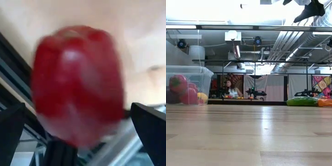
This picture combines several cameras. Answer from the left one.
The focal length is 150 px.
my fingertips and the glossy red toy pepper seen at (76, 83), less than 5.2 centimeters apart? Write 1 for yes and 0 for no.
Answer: 1
